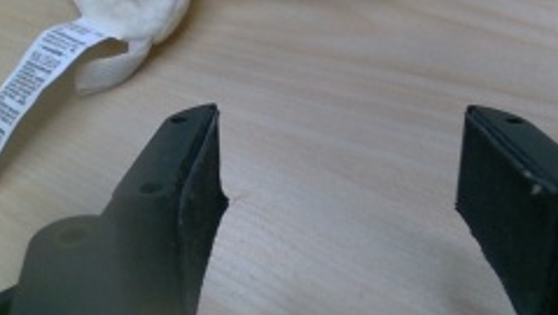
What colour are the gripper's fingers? Black or dark grey
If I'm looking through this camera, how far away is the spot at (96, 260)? Around 65 mm.
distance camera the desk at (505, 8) 168 mm or so.
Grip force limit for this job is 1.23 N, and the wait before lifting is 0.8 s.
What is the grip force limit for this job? 1.23 N
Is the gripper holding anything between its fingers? No, there is nothing between the fingers.
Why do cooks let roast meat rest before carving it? Resting helps the meat keep more of its juices when it is cut.
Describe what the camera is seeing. Two gripper fingers are held apart over a pale surface with a wood grain. At the top left, part of a soft whitish item is in view, with a printed label attached to it.
